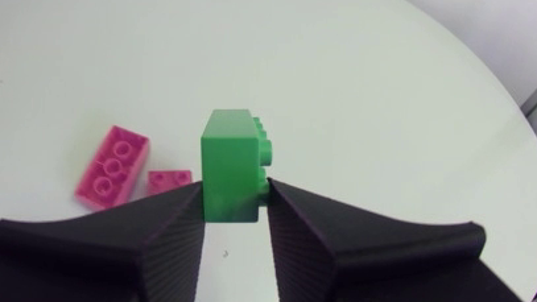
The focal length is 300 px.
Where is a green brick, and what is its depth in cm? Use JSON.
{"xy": [234, 143], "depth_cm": 10.8}
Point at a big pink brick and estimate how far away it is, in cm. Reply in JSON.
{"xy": [104, 187], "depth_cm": 18.7}
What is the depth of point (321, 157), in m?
0.257
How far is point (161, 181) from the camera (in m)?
0.194
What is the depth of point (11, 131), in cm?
21.1
